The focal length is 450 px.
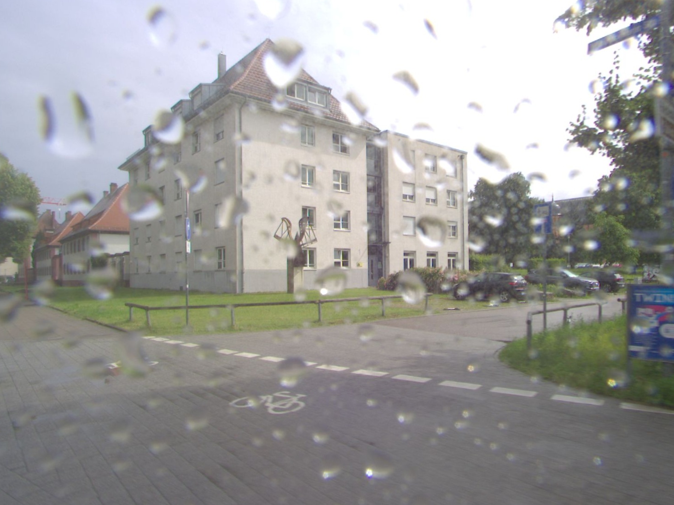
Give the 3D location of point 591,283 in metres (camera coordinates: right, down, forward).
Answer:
(15.03, 1.74, 25.67)

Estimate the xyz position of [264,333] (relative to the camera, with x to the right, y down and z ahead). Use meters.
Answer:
(-1.82, 1.97, 11.59)

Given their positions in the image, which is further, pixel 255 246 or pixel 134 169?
pixel 134 169

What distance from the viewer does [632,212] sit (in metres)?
70.0

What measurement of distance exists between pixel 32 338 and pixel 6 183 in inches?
925

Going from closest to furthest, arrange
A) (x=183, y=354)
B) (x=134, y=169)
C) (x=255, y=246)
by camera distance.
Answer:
(x=183, y=354) → (x=255, y=246) → (x=134, y=169)

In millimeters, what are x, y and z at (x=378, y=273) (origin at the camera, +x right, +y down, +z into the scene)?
(3321, 1652, 35947)

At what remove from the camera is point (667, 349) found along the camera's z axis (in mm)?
5050

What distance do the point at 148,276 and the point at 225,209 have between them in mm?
16630

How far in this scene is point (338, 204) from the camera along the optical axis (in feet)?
107

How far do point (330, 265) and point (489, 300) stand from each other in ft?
40.9

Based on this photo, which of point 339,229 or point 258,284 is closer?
point 258,284

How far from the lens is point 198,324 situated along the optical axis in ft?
42.5

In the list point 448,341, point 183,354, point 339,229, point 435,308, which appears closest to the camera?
point 183,354

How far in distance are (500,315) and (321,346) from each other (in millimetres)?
9099

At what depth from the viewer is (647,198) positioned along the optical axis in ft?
190

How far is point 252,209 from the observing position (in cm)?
2851

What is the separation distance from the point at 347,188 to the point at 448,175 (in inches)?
477

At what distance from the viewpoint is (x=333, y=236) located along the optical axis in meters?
32.3

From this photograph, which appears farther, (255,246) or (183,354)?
(255,246)

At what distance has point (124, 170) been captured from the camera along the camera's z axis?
46.9 meters

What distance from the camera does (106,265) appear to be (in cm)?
5544

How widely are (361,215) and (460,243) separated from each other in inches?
484
